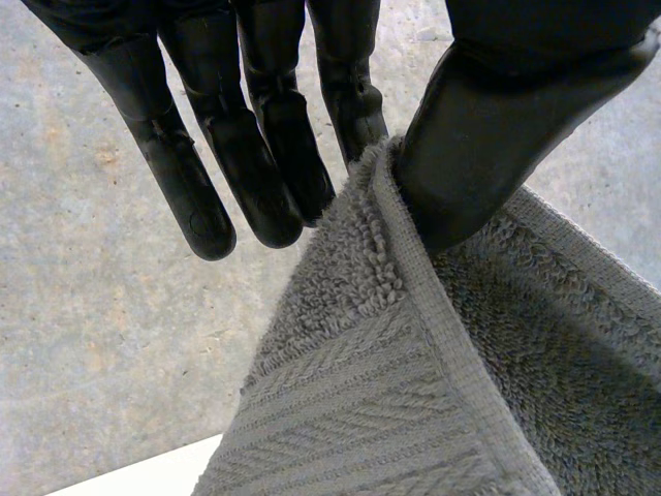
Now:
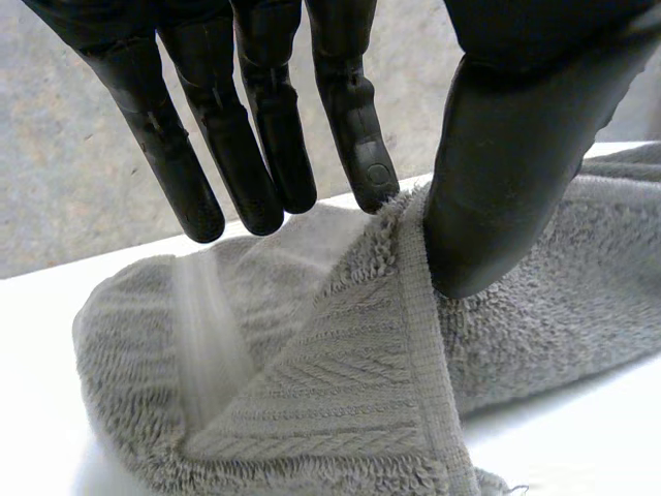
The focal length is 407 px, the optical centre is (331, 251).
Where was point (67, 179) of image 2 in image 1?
[123, 386]
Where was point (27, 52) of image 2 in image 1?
[102, 277]
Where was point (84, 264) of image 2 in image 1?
[129, 473]
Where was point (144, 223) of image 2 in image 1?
[190, 423]
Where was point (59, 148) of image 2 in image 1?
[119, 358]
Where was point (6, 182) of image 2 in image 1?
[69, 394]
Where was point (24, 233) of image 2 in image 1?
[77, 442]
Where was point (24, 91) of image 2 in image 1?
[95, 311]
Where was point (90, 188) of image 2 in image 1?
[143, 393]
